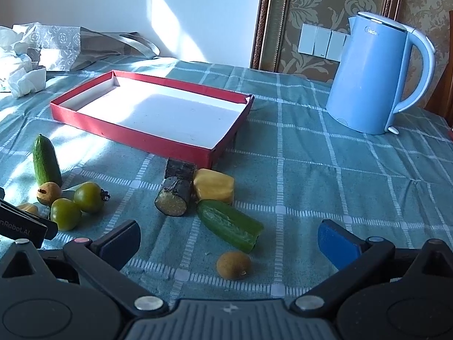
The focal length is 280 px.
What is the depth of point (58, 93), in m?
0.505
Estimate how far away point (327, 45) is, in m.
0.723
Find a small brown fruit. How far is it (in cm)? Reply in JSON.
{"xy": [233, 264], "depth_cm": 23.0}
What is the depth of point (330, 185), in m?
0.360
